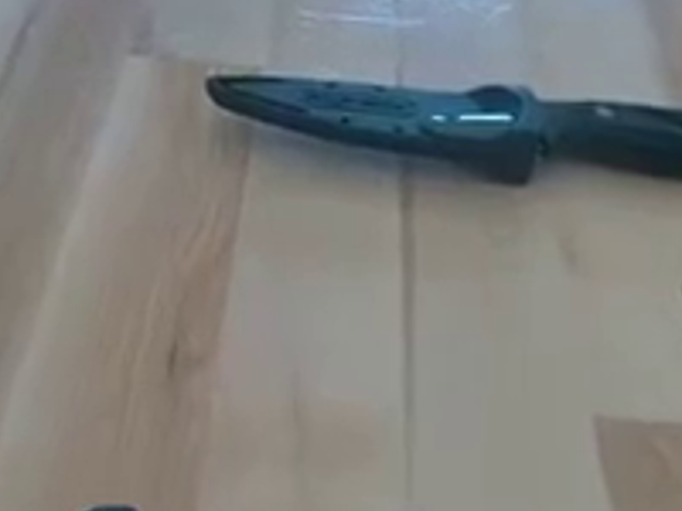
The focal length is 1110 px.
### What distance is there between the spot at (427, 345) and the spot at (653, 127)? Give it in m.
0.115 m.

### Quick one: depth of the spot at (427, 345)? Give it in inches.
10.5 in.

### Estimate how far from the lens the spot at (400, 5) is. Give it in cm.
41.1 cm.

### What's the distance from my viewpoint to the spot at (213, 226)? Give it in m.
0.296 m.

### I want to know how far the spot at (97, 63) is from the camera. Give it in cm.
35.7 cm.

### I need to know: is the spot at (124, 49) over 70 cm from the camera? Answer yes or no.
No.

